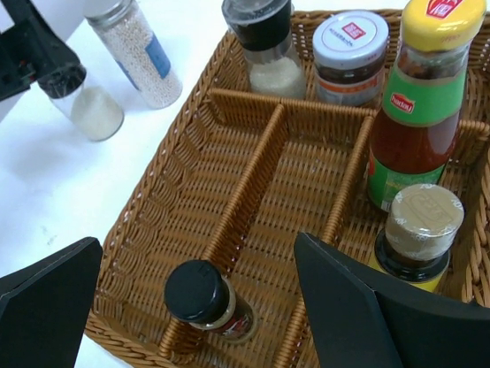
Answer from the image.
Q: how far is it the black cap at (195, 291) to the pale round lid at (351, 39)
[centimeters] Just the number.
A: 24.4
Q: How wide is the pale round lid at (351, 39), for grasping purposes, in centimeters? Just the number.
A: 6.0
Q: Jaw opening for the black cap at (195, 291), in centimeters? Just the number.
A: 4.2
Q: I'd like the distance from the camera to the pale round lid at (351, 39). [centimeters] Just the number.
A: 29.3
